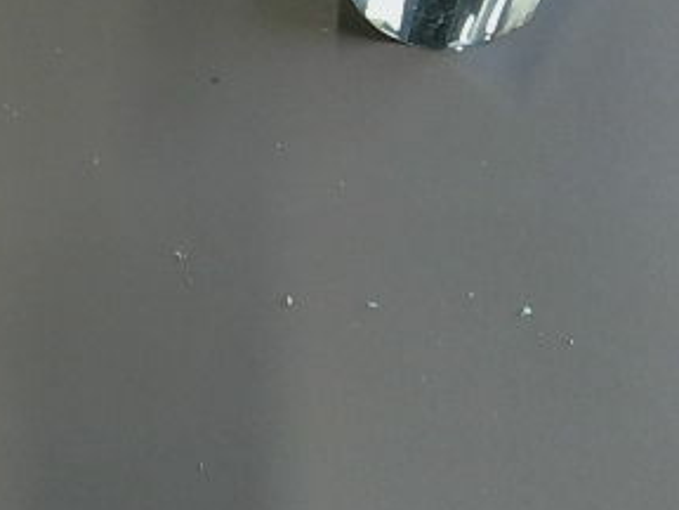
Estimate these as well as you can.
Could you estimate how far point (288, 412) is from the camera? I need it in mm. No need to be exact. 387
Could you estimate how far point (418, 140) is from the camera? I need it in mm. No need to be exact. 388
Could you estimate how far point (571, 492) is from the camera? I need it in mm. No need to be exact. 384
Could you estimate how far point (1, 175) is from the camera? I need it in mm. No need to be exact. 391
